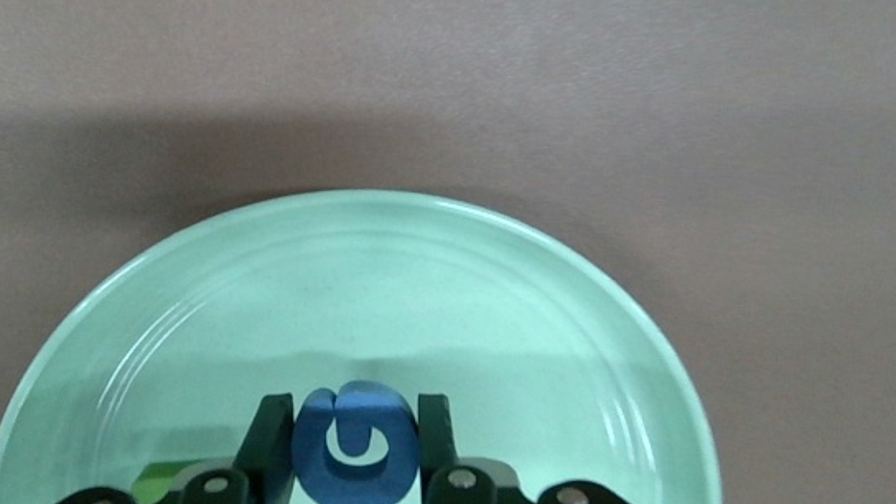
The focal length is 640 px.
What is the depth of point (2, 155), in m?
0.177
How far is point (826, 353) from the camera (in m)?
0.197
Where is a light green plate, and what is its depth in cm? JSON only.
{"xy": [415, 294], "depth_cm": 18.3}
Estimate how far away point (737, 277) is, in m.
0.192
